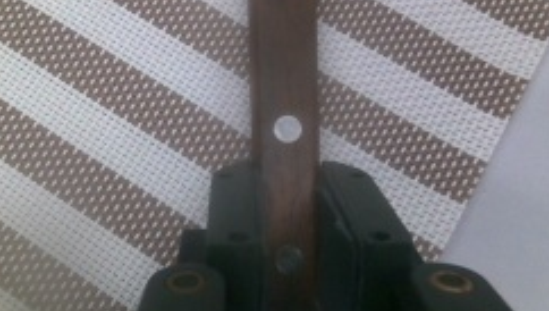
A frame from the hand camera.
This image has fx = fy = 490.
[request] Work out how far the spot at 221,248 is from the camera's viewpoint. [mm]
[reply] 70
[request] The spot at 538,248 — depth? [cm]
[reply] 11
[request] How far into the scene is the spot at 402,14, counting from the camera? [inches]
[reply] 5
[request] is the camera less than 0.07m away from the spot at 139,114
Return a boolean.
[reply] false
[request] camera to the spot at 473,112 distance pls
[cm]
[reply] 12
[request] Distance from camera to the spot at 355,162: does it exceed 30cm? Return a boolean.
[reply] false
